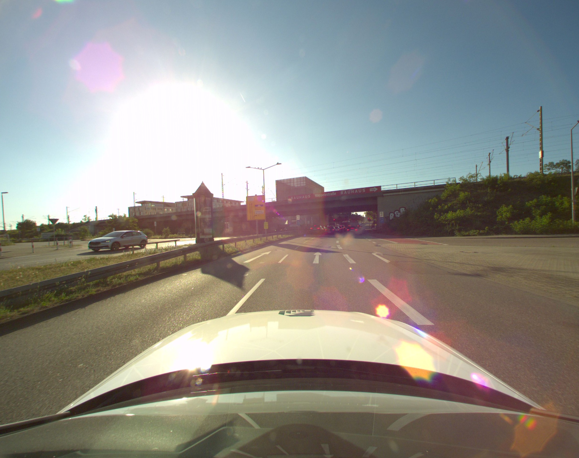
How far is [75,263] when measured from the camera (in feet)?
28.5

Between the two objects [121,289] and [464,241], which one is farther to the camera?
[464,241]

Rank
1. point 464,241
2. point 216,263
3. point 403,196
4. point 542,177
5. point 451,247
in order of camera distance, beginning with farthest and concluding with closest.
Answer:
point 403,196
point 542,177
point 464,241
point 451,247
point 216,263

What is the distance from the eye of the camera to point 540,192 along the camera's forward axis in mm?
24105

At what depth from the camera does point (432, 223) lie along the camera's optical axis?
2598cm

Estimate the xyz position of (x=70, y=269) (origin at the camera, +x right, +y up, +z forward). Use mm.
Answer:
(-7923, -1449, 7685)

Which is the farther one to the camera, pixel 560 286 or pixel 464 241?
pixel 464 241

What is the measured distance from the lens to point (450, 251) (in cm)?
1188

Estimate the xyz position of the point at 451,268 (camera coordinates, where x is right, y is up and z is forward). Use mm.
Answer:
(5497, -1404, 7533)

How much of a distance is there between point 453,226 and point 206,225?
24.9m

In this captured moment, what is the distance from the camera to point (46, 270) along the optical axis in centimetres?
755

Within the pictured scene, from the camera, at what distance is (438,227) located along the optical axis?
2503cm

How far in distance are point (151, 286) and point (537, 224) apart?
92.2 feet

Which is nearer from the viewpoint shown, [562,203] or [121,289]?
[121,289]

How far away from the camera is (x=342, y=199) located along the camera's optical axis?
41536 millimetres

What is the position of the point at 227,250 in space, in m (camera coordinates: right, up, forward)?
(-4.30, -1.43, 14.02)

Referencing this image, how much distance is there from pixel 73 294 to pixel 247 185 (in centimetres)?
6113

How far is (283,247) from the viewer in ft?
54.9

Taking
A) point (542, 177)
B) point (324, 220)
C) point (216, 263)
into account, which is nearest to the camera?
point (216, 263)

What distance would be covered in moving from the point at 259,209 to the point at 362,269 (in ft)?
67.1

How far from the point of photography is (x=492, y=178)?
88.2 feet

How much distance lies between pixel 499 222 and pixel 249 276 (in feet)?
88.1

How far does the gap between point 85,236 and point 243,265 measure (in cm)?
6845
